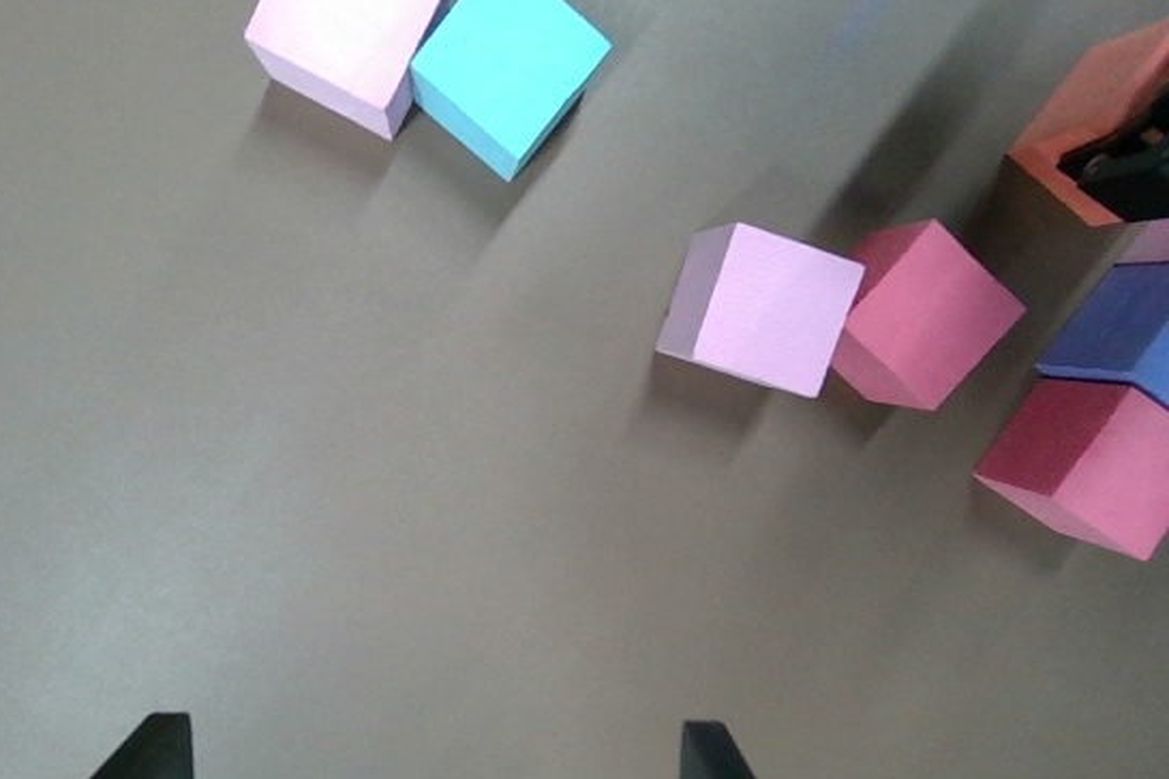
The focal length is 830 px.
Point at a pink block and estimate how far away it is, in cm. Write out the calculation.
Pixel: (761, 309)
Endpoints: (679, 280), (837, 335)
Size in the image = √((837 − 679)² + (335 − 280)²) = 167 px
Actual size ≈ 7.7 cm
Depth = focal length × actual size / size in the image = 830 × 7.7 / 167 = 38.3 cm
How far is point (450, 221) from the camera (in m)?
0.401
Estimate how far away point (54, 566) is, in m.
0.420
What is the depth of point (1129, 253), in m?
0.411
